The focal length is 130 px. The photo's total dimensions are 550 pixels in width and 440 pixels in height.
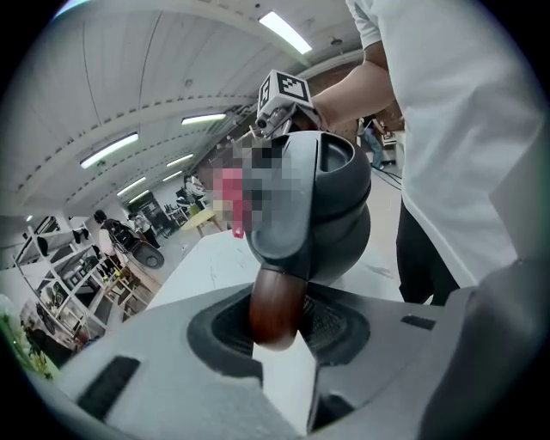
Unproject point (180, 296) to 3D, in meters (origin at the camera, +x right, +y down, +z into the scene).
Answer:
(-0.286, 0.239, 0.308)

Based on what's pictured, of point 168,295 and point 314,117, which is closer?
point 314,117

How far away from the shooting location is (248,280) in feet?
0.952

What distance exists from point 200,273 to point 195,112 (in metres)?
3.963

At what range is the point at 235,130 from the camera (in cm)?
405.6

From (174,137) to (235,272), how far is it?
4.959 m

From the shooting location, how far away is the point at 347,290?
18.5 centimetres

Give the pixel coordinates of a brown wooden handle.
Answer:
(277, 304)

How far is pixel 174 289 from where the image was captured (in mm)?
348

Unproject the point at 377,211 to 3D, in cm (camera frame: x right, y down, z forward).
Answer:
(132.9, -8.8, 142.7)

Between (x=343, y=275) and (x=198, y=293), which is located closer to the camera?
(x=343, y=275)

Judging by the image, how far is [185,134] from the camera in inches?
130.95

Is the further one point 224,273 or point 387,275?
point 224,273

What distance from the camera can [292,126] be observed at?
173 millimetres

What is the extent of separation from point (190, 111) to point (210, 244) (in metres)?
3.664

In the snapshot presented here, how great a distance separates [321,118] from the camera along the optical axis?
19.4 cm

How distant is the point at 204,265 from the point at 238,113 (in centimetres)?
461.9

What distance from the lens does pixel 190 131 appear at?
3370mm
